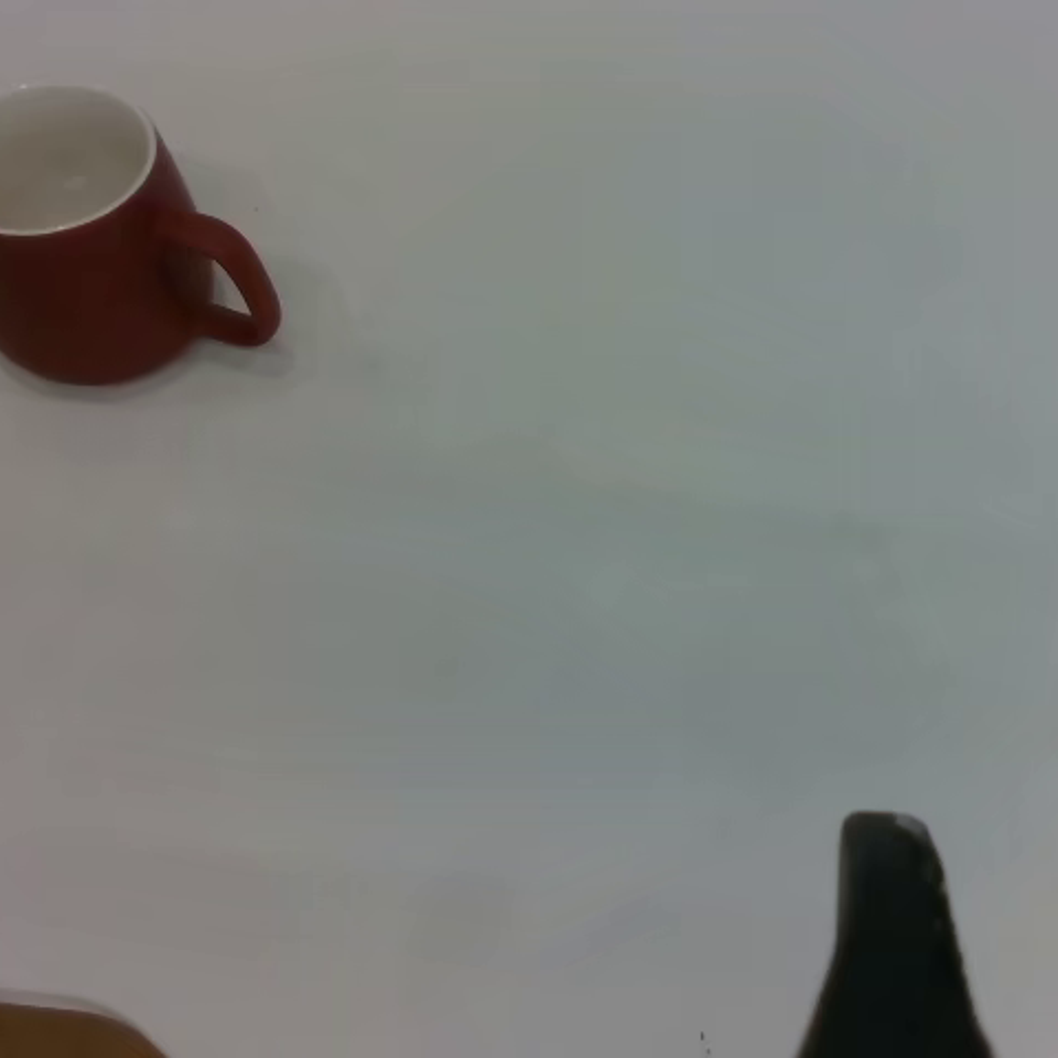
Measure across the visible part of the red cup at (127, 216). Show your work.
Actual size ≈ 10.7 cm
Edge pixels: (127, 104), (127, 380)
Apparent size = 380 - 104 = 276 px
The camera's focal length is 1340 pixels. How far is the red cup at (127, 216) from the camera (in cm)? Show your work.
Depth = focal length · actual size / apparent size = 1340 · 10.7 / 276 = 51.9 cm
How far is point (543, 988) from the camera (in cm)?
44.7
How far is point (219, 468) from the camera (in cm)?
53.9
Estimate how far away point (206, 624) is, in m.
0.504
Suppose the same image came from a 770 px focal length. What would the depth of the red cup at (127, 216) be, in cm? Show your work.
Depth = focal length · actual size / apparent size = 770 · 10.7 / 276 = 29.9 cm
